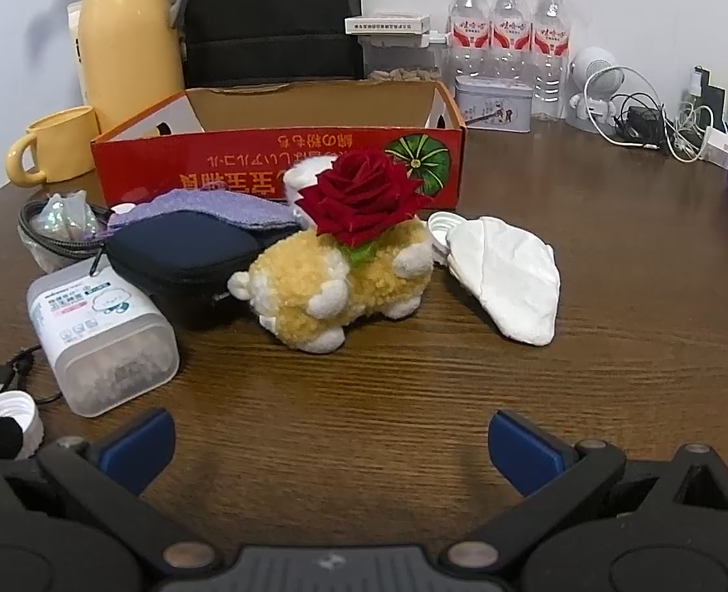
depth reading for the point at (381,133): 35.4 cm
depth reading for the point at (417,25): 52.3 cm
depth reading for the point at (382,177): 22.1 cm
